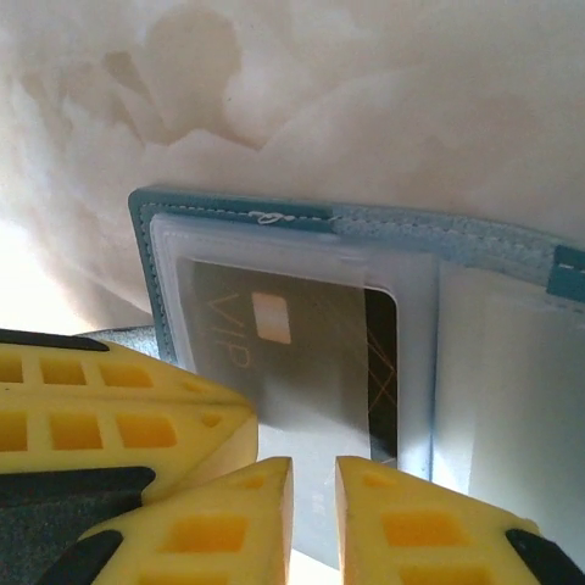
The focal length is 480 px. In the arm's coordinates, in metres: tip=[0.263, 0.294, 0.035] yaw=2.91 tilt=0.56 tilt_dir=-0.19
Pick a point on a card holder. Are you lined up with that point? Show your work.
Card holder: at (535, 347)
Going straight down, the gripper lands at: (349, 434)
Error right in the image ≈ 0.031 m
Error up in the image ≈ 0.029 m
Image right, in the arm's axes = (cos(yaw), sin(yaw)) = (cos(2.91), sin(2.91)) = (-0.973, 0.230)
Image up, in the arm's axes = (-sin(yaw), cos(yaw)) = (-0.230, -0.973)
Move = error right * image right + error up * image up = 0.031 * (-0.973, 0.230) + 0.029 * (-0.230, -0.973) = (-0.037, -0.021) m
Goal = tip + move = (0.263, 0.294) + (-0.037, -0.021) = (0.226, 0.273) m
Distance to move = sqrt((-0.037)^2 + (-0.021)^2) = 0.043 m
Lined up (within 0.02 m)? 0.043 >= 0.02, so no
